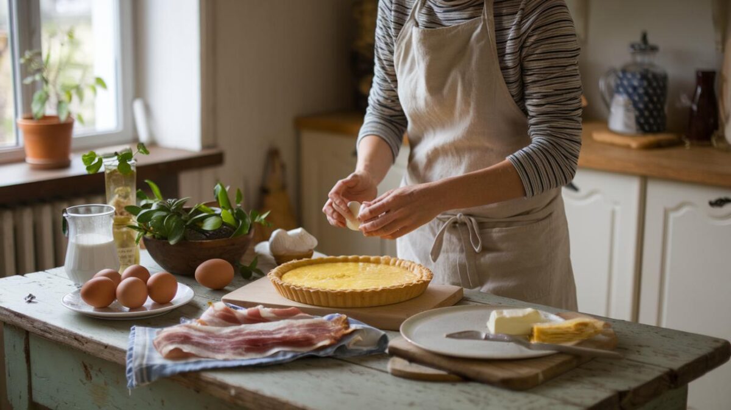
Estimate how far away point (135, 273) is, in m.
1.419
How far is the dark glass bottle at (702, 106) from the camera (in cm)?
256.6
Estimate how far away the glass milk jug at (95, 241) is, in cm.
148.4
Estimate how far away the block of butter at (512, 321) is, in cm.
119.4
